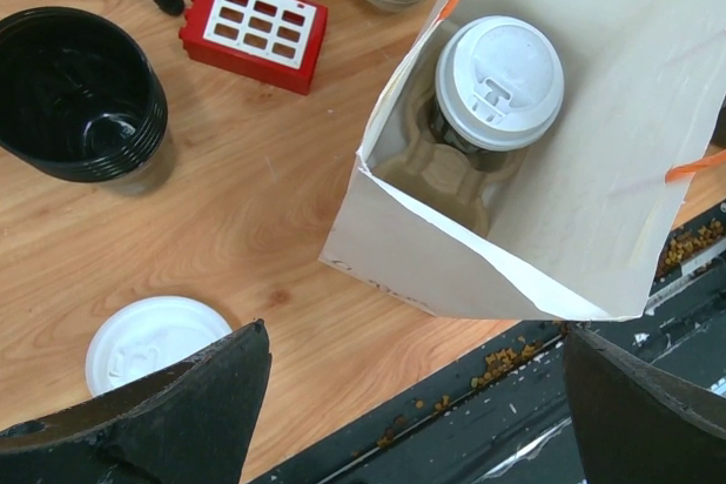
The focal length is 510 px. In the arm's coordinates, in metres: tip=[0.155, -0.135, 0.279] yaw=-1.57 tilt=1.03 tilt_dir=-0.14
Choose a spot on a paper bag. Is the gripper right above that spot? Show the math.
Paper bag: at (562, 263)
Where the gripper would land: (342, 333)
Gap right in the picture ≈ 0.096 m
Gap up in the picture ≈ 0.036 m
Picture right, in the arm's axes = (cos(yaw), sin(yaw)) = (cos(-1.57), sin(-1.57)) = (0.001, -1.000)
Picture up, in the arm's axes = (-sin(yaw), cos(yaw)) = (1.000, 0.001)
Move = gap right * picture right + gap up * picture up = 0.096 * (0.001, -1.000) + 0.036 * (1.000, 0.001) = (0.036, -0.096) m
Target = tip + move = (0.155, -0.135) + (0.036, -0.096) = (0.191, -0.231) m
Length of the move = sqrt(0.036^2 + (-0.096)^2) = 0.103 m
Lined up (within 0.02 m)? 0.103 >= 0.02, so no
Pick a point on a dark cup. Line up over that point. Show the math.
Dark cup: at (64, 89)
Where the gripper would land: (342, 333)
Gap right in the picture ≈ -0.186 m
Gap up in the picture ≈ 0.151 m
Picture right, in the arm's axes = (cos(yaw), sin(yaw)) = (cos(-1.57), sin(-1.57)) = (0.001, -1.000)
Picture up, in the arm's axes = (-sin(yaw), cos(yaw)) = (1.000, 0.001)
Move = gap right * picture right + gap up * picture up = -0.186 * (0.001, -1.000) + 0.151 * (1.000, 0.001) = (0.151, 0.186) m
Target = tip + move = (0.155, -0.135) + (0.151, 0.186) = (0.306, 0.051) m
Length of the move = sqrt(0.151^2 + 0.186^2) = 0.240 m
Lined up already (within 0.02 m)? 0.240 >= 0.02, so no
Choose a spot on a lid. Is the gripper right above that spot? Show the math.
Lid: at (499, 72)
Where the gripper would land: (342, 333)
Gap right in the picture ≈ 0.089 m
Gap up in the picture ≈ 0.172 m
Picture right, in the arm's axes = (cos(yaw), sin(yaw)) = (cos(-1.57), sin(-1.57)) = (0.001, -1.000)
Picture up, in the arm's axes = (-sin(yaw), cos(yaw)) = (1.000, 0.001)
Move = gap right * picture right + gap up * picture up = 0.089 * (0.001, -1.000) + 0.172 * (1.000, 0.001) = (0.172, -0.089) m
Target = tip + move = (0.155, -0.135) + (0.172, -0.089) = (0.327, -0.224) m
Length of the move = sqrt(0.172^2 + (-0.089)^2) = 0.194 m
Lined up (within 0.02 m)? 0.194 >= 0.02, so no
